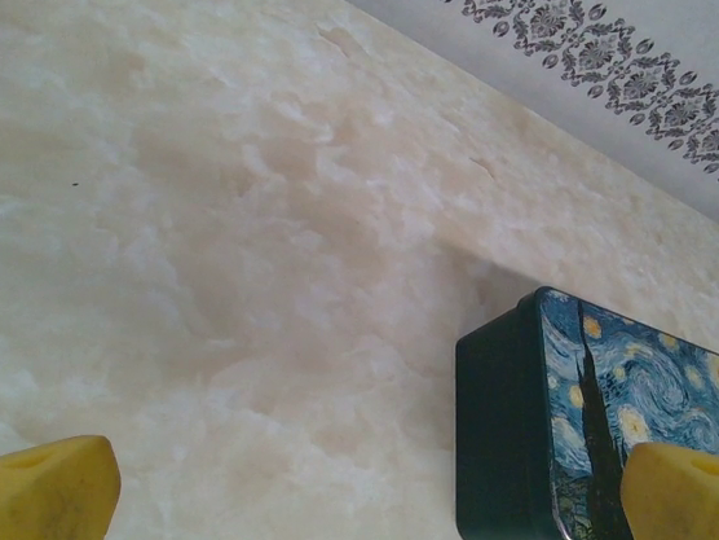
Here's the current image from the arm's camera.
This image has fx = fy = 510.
Prompt: Of the two, the tin at (608, 405) and pixel (682, 247), which is closest to the camera?
Response: The tin at (608, 405).

Prompt: Which is more close to camera, pixel (543, 106) or pixel (386, 207)?
Response: Pixel (386, 207).

Prompt: how far is the tin at (608, 405) from pixel (357, 21) in real life
(Unit: cm)
Response: 36.2 centimetres.

Prompt: What's the distance to pixel (54, 193) from the camera position (cm)?
Response: 25.2 centimetres.

Prompt: How far into the scene is pixel (232, 497), counting from the camera (cm)?
Response: 22.6 centimetres.

Prompt: What's the camera depth reading for pixel (357, 21) (cm)?
Response: 44.0 centimetres.

Prompt: What distance is pixel (378, 487) from the camera at (cm)?
Response: 25.9 centimetres.

